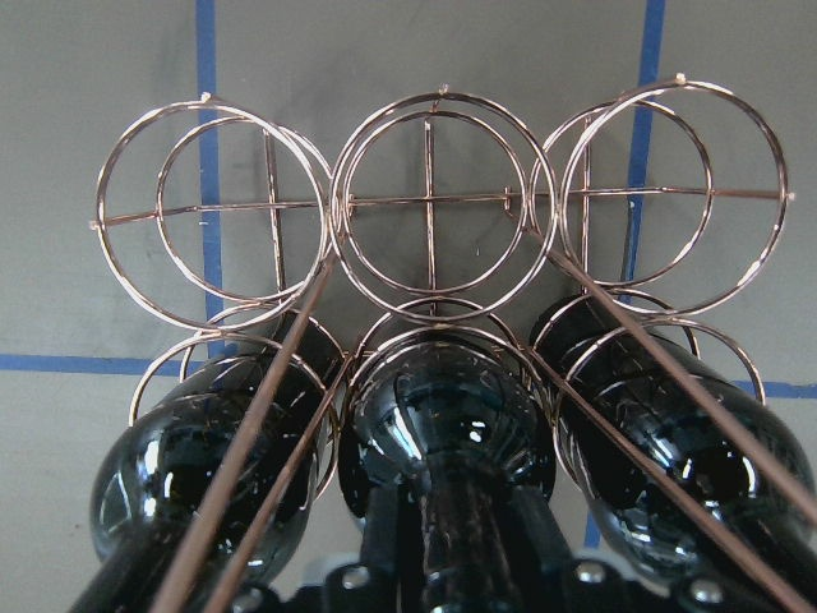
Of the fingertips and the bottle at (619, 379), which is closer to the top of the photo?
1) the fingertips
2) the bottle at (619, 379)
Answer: 2
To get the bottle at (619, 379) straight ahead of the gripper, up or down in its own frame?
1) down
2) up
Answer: 2
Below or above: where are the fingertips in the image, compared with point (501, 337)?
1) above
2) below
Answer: 2
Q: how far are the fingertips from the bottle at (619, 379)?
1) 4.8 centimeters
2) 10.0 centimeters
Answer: 2
